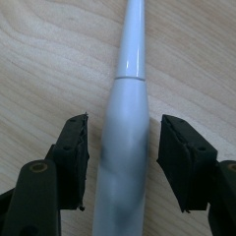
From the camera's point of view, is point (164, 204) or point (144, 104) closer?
point (144, 104)

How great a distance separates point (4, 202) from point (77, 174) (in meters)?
0.02

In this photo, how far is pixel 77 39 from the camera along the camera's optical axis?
12.1 cm

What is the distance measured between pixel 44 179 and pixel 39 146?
0.207 feet

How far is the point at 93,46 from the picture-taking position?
0.12 metres

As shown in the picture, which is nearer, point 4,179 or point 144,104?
point 144,104

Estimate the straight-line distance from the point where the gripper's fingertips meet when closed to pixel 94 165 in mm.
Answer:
27

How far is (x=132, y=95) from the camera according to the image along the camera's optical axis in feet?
0.34

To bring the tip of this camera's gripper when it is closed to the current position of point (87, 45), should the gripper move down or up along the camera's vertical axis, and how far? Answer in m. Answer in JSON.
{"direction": "up", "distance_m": 0.048}

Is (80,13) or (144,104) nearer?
(144,104)

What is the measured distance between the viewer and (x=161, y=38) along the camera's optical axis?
0.404 feet

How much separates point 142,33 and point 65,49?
4.4 cm

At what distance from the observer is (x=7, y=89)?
12.0 centimetres

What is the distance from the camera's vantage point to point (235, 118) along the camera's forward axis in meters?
0.12

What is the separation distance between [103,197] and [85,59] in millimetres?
75

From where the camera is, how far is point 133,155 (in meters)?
0.10

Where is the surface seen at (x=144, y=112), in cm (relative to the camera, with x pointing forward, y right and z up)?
(9.1, 1.1, 0.2)

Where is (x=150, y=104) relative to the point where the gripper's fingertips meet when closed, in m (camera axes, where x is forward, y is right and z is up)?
(0.010, 0.016, 0.014)

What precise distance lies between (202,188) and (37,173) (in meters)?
0.05

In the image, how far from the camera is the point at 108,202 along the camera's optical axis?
102 mm

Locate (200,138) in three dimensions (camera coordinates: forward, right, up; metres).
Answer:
(0.077, 0.029, -0.007)

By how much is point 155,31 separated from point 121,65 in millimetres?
34

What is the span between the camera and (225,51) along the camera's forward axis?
12.4cm

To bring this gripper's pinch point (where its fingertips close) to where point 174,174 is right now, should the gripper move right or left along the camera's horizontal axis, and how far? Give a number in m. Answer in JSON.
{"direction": "right", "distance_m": 0.019}

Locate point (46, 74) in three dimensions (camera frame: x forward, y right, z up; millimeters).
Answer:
(121, -41, 25)
